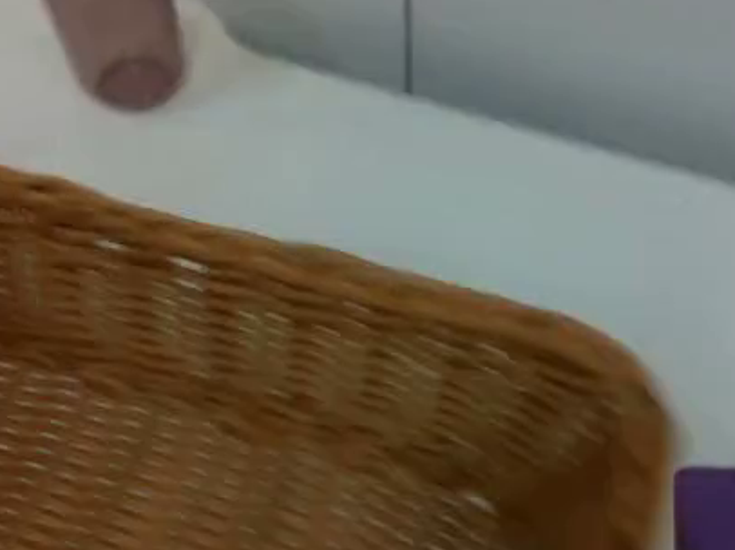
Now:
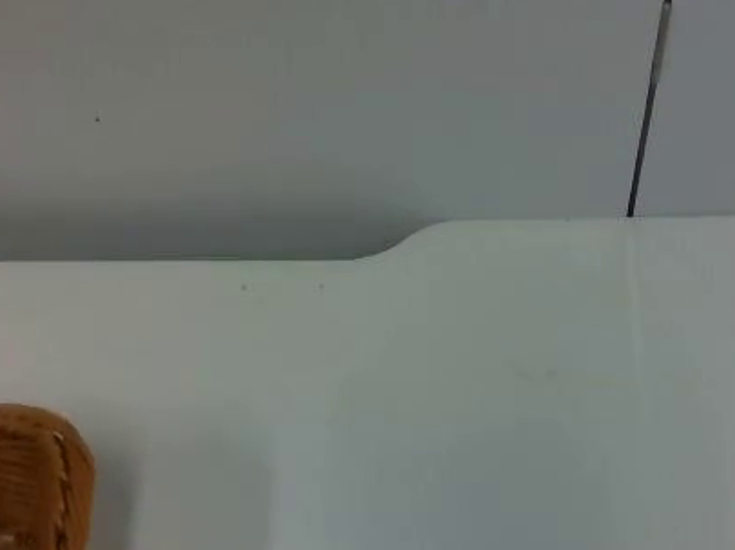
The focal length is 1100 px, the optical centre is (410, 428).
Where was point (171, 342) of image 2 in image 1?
[597, 231]
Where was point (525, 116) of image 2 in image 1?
out of view
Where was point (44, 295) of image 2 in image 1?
[479, 147]
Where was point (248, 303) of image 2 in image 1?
[684, 213]
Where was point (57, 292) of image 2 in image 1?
[492, 147]
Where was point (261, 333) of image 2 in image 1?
[692, 248]
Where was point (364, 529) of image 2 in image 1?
out of view
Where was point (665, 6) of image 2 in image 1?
out of view
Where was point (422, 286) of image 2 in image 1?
out of view
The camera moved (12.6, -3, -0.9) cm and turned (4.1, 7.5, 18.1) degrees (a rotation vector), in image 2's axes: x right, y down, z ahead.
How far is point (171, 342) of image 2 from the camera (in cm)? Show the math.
Same point in image 1: (597, 231)
Lens distortion: small
Without the rotation = (597, 231) rotated by (-4.1, -7.5, -18.1) degrees = (396, 287)
Parallax in x = 396 - 171 = 225 px
Pixels from centre = 396 - 410 = -14 px
Depth = (focal length * move right - pixels from centre * move ahead) / parallax = (1100 * 12.6 - (-14) * (-0.9)) / 225 = (13860 - 12.6) / 225 = 13847.4 / 225 = 61.5 cm
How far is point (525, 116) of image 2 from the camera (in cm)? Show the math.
Same point in image 1: out of view, so can't triangulate
Estimated depth: about 58.4 cm
